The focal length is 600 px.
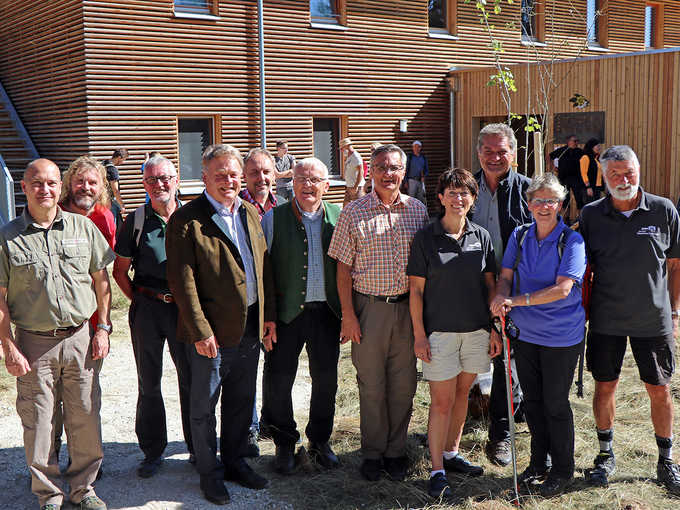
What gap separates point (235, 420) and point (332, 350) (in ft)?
2.34

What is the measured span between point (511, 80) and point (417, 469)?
15.3ft

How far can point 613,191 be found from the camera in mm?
3399

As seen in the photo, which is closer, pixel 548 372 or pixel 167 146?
pixel 548 372

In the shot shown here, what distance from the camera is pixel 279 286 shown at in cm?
366

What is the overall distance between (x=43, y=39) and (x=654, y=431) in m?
12.2

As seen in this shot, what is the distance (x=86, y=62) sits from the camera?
1063 centimetres

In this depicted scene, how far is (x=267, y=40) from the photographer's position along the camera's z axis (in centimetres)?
1251

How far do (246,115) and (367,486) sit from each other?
10.1m

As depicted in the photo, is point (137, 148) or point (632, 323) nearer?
point (632, 323)

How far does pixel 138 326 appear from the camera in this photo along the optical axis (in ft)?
11.8

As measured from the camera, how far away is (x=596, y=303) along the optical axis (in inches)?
137

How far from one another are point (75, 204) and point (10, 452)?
1747mm

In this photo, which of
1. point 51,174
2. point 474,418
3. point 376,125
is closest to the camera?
point 51,174

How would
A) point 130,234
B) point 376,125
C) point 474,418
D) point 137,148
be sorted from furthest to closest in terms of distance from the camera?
point 376,125, point 137,148, point 474,418, point 130,234

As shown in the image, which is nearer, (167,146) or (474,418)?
(474,418)

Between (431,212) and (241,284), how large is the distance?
1317 cm

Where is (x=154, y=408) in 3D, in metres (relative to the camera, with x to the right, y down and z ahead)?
(-1.13, 0.94, 3.68)

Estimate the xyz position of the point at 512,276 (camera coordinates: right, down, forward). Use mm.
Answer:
(972, 123, 3420)

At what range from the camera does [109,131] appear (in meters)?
11.0

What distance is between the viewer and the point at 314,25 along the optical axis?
42.9 ft

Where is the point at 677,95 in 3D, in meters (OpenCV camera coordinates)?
(6.50, -3.07, 11.70)

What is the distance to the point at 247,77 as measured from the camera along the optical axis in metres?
12.4
